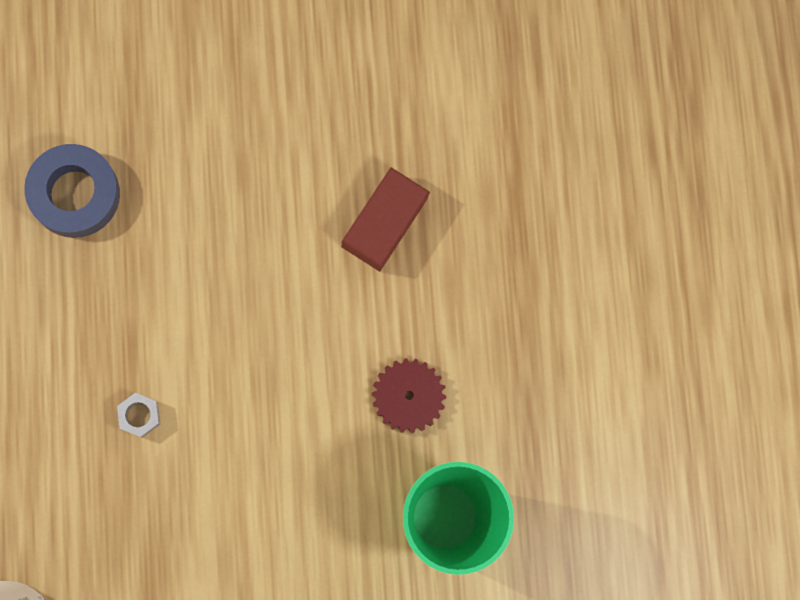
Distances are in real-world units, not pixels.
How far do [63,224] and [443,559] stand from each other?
1.104ft

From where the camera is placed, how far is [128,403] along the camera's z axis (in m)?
0.90

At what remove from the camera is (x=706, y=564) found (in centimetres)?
92.4

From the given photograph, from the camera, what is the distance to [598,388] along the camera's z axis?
3.076 ft

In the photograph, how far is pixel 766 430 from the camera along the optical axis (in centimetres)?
94.0

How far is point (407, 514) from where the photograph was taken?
2.702 feet

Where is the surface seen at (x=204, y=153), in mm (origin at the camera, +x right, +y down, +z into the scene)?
(-136, -102, 945)

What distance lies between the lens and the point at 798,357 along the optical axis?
0.95 meters

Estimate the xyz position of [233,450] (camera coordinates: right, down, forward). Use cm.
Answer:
(-11.2, 10.1, 91.6)

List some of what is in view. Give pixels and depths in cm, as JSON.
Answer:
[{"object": "cup", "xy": [458, 518], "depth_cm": 91.4}, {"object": "block", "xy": [385, 219], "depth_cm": 92.0}]

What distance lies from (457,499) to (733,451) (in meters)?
0.19

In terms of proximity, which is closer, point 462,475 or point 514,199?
point 462,475

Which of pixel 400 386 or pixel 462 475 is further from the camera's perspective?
pixel 400 386

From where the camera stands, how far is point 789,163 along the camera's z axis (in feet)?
3.19

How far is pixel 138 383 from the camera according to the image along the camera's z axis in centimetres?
91.9

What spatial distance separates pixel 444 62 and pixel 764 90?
23.2cm

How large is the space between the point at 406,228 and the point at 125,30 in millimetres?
244
